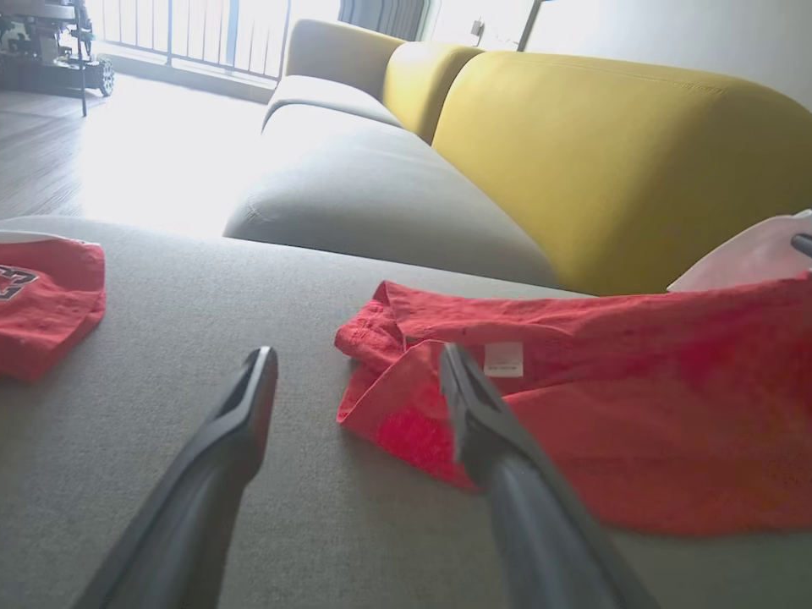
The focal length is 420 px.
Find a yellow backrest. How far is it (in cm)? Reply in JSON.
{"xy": [636, 157], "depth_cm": 63.4}
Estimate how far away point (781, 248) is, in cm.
29.2
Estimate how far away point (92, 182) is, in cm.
137.5
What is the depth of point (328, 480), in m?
0.216
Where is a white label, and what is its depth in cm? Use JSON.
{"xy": [504, 360], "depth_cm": 26.9}
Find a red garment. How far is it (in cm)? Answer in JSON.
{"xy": [673, 396], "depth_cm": 27.0}
